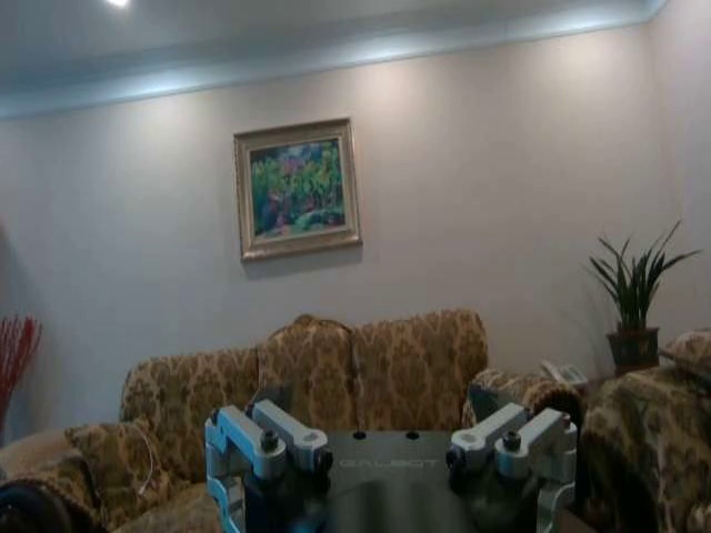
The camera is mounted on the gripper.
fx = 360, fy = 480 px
Estimate depth: the potted plant at 636,301. Answer in a sentence.
In camera coordinates, the potted plant at 636,301 has a depth of 2.08 m.

Looking at the framed painting at 298,187, how wide is it? Answer in a sentence.
Edge to edge, the framed painting at 298,187 spans 0.77 m.

Where along the depth axis is the framed painting at 298,187, counting from the camera? Answer in a sentence.
Measured from the camera, the framed painting at 298,187 is 2.37 m away.

